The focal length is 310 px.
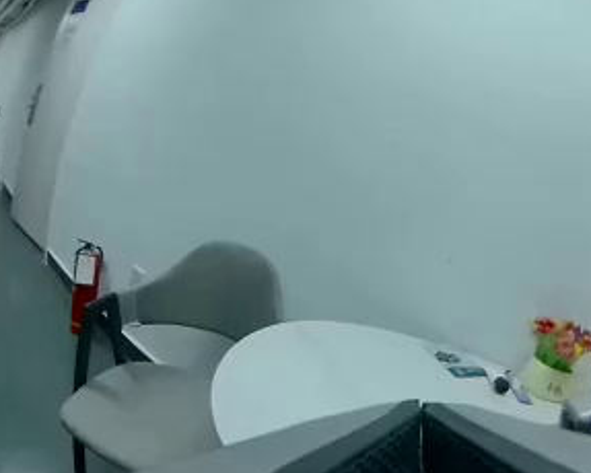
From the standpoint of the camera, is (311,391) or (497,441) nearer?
(497,441)

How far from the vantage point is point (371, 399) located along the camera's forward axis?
45.8cm

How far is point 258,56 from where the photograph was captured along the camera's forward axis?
1111mm

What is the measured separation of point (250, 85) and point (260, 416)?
107.0cm

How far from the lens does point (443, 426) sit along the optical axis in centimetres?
7.9

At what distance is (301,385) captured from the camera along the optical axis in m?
0.470

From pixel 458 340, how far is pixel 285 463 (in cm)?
80.3

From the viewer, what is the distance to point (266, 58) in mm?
1088

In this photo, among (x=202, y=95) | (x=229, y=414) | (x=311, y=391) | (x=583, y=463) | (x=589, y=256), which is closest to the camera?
(x=583, y=463)

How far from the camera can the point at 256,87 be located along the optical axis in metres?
1.104

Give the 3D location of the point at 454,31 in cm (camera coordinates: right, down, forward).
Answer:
(41.0, -61.3, 73.0)

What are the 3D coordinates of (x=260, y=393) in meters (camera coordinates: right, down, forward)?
(-0.060, 0.221, 0.433)

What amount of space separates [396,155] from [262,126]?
488mm

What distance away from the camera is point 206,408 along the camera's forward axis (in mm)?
789

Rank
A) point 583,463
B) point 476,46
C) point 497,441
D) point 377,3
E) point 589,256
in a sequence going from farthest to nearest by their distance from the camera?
1. point 377,3
2. point 476,46
3. point 589,256
4. point 497,441
5. point 583,463

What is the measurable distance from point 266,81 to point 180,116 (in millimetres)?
448

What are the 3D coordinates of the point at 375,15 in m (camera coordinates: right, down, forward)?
(0.204, -0.714, 0.866)

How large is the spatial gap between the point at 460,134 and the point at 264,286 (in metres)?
0.699

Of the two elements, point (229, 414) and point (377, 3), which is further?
point (377, 3)

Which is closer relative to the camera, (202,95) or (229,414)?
(229,414)

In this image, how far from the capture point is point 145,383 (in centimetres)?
81.7

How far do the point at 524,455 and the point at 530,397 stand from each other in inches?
27.93

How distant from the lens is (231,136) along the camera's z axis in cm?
115.2
